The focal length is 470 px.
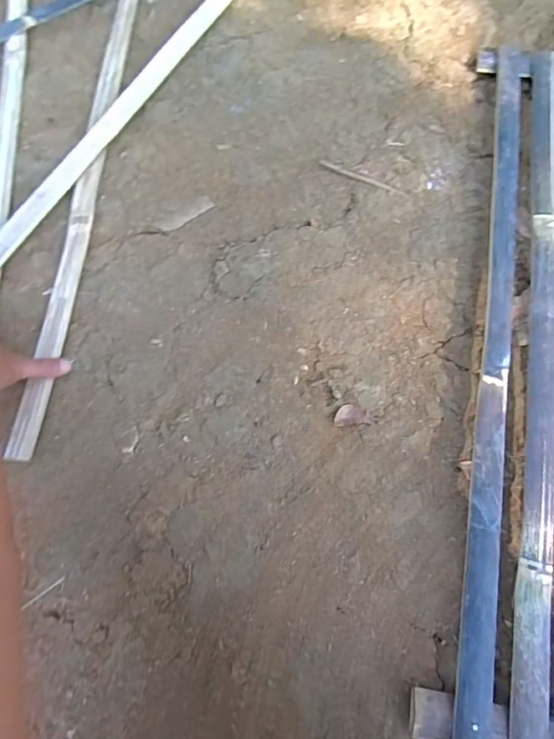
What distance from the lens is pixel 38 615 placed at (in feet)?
1.603

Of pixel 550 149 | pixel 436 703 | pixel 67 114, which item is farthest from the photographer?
pixel 67 114

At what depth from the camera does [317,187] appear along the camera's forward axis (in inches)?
25.90

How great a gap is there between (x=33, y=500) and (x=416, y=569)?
43.2 cm

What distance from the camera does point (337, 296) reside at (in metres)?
0.599

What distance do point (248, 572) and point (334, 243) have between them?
422 mm

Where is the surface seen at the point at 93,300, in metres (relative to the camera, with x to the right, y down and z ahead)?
(-0.233, -0.089, 0.591)

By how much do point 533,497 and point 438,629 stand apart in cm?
17.1

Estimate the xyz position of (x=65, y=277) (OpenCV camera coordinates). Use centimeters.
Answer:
(-27.2, -11.9, 59.8)

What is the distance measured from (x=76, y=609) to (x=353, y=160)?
668 mm

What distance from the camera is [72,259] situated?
1.993ft

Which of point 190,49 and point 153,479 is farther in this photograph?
point 190,49

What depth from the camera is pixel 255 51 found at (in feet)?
2.406

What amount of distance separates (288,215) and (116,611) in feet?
1.716

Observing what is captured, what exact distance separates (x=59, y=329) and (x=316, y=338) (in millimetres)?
318

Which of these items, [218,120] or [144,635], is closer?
[144,635]

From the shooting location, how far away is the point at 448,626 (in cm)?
49.0

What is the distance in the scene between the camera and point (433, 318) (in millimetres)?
595

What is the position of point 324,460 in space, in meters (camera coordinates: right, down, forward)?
(0.055, 0.107, 0.547)

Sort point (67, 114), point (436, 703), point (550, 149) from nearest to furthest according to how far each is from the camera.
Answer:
point (436, 703), point (550, 149), point (67, 114)

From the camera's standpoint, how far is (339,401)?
0.560 m

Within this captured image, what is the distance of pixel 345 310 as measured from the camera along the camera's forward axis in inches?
23.40

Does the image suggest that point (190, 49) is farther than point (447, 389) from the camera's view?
Yes
